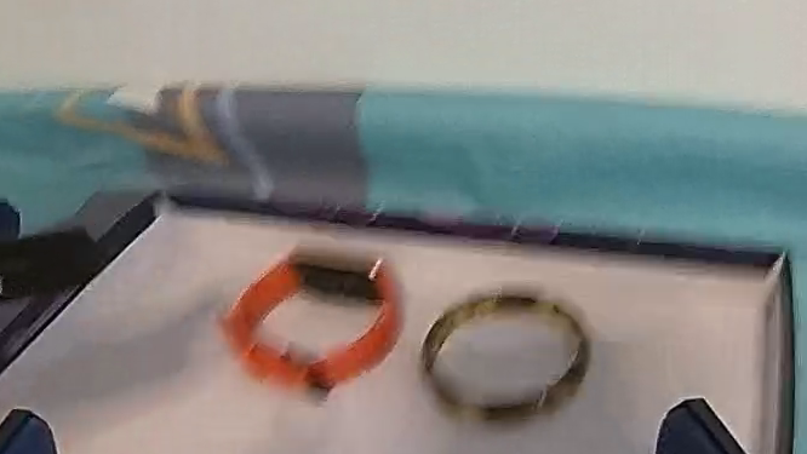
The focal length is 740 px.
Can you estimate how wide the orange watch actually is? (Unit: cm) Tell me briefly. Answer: For the orange watch, the width is 6.8 centimeters.
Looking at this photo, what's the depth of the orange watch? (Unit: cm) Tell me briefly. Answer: Seen from the camera, the orange watch lies at a depth of 29.7 centimeters.
